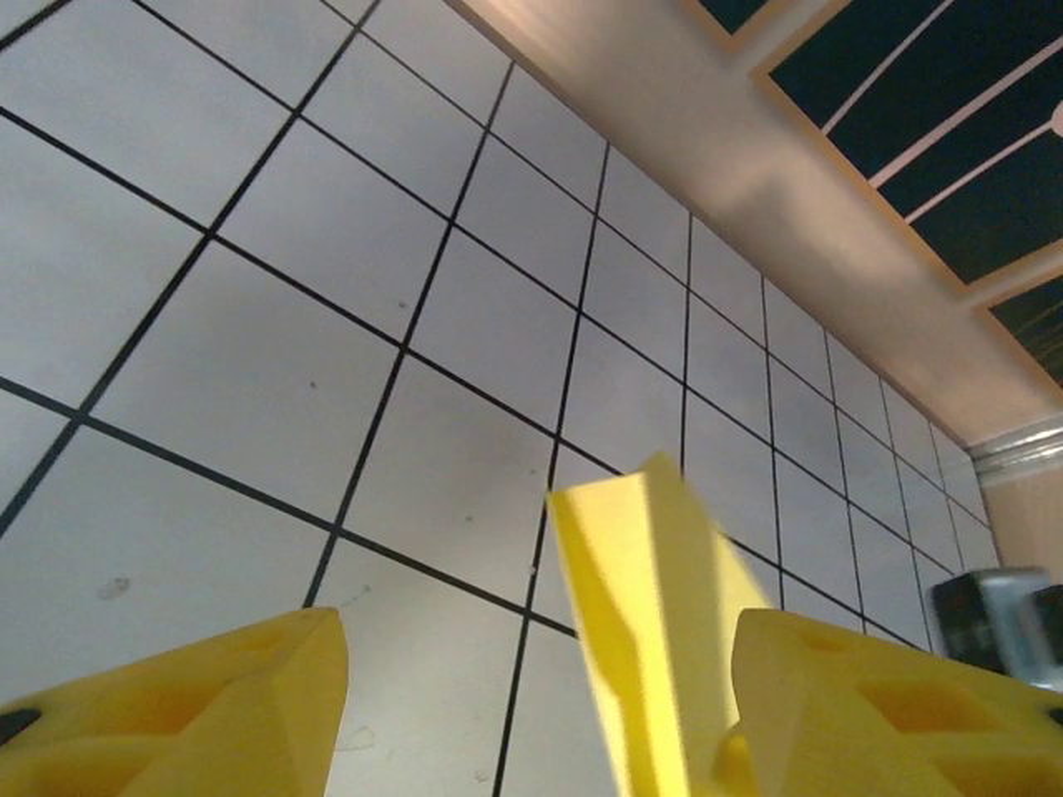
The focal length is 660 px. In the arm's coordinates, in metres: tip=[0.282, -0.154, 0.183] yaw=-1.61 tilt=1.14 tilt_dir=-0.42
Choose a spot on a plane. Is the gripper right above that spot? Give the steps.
Plane: pixel (656, 615)
Where the gripper would land: (196, 724)
Error right in the picture ≈ 0.093 m
Error up in the picture ≈ 0.028 m
Picture right, in the arm's axes = (cos(yaw), sin(yaw)) = (cos(-1.61), sin(-1.61)) = (-0.039, -0.999)
Picture up, in the arm's axes = (-sin(yaw), cos(yaw)) = (0.999, -0.039)
Move = error right · picture right + error up · picture up = 0.093 · (-0.039, -0.999) + 0.028 · (0.999, -0.039) = (0.024, -0.094) m
Goal = tip + move = (0.282, -0.154) + (0.024, -0.094) = (0.306, -0.248) m
Length of the move = √(0.024² + (-0.094)²) = 0.097 m
Lined up (within 0.02 m)? 0.097 ≥ 0.02, so no
